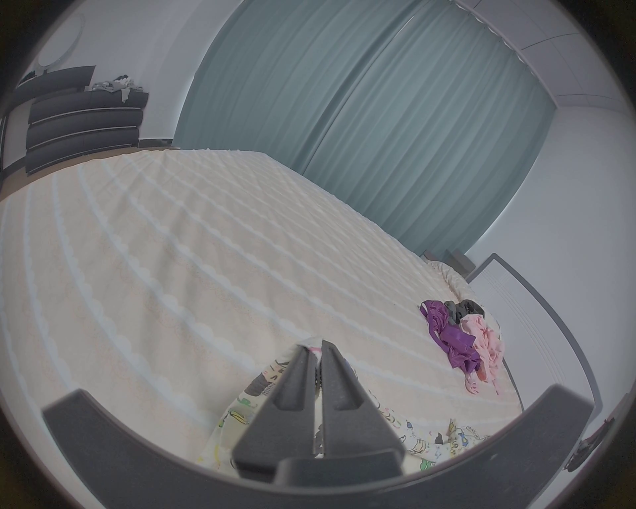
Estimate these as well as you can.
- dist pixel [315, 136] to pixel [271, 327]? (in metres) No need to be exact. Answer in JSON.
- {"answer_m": 1.41}
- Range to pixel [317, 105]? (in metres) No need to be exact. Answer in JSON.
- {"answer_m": 1.06}
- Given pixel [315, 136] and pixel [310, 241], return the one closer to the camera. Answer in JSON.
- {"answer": "pixel [310, 241]"}
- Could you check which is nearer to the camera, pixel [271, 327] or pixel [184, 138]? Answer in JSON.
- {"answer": "pixel [271, 327]"}
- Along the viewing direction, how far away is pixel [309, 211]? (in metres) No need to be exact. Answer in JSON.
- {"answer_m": 0.64}
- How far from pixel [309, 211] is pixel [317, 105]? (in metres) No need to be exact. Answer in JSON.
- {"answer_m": 1.07}
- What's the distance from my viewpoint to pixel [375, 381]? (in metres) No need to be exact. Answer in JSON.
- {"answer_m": 0.23}
